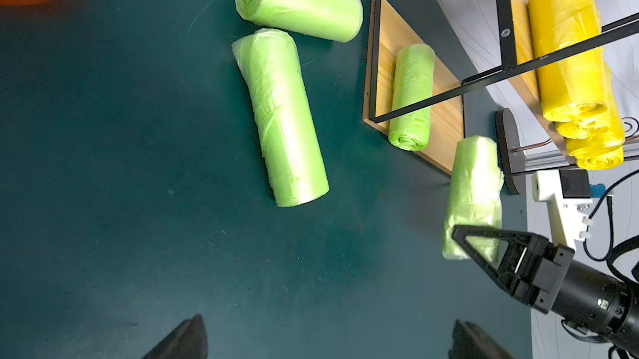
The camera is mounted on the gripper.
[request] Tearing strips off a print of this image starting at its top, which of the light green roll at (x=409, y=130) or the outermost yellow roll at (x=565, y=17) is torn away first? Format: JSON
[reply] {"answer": "the outermost yellow roll"}
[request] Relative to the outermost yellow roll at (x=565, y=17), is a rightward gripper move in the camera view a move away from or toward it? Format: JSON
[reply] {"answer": "toward"}
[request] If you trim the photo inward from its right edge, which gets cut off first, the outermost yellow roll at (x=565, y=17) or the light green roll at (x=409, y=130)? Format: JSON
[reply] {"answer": "the outermost yellow roll"}
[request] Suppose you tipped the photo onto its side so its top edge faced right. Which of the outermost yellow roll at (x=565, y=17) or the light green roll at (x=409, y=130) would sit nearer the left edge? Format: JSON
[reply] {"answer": "the light green roll"}
